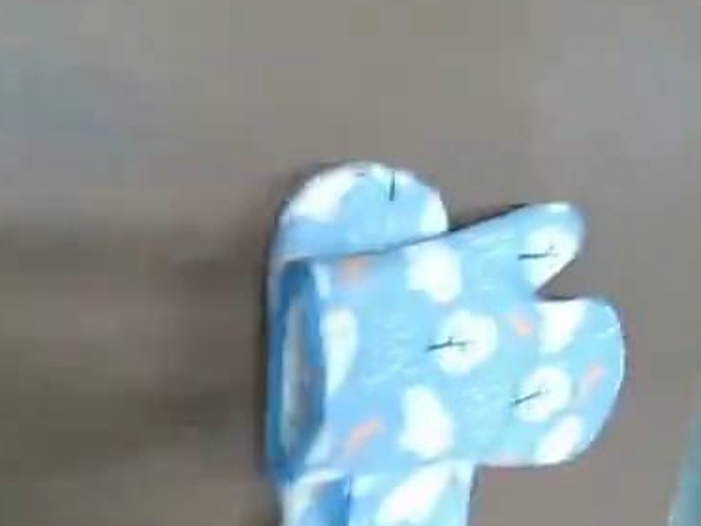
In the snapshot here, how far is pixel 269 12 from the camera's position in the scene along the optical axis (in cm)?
38.5

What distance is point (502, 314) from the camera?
0.432 meters

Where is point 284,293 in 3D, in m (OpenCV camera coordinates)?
(-0.035, 0.017, 0.388)

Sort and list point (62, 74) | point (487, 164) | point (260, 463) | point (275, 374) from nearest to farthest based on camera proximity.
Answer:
point (62, 74) → point (275, 374) → point (260, 463) → point (487, 164)

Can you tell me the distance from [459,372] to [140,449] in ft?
0.606

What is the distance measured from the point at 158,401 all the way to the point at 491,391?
195 millimetres

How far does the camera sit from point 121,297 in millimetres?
375

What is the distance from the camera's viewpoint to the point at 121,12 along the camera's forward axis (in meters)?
0.357

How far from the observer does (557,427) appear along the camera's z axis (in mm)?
469

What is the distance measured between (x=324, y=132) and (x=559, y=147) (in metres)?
0.162

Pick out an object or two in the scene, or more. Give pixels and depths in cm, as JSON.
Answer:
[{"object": "mitt", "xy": [420, 384], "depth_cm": 40.2}]

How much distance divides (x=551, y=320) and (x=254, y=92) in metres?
0.226

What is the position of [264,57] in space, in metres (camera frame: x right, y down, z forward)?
(-0.044, -0.105, 0.388)

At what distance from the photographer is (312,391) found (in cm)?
37.2

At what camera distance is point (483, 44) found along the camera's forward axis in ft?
1.443

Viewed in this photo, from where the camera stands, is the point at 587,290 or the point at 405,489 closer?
the point at 405,489

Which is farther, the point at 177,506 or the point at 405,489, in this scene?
the point at 405,489

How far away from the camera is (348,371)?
0.369m
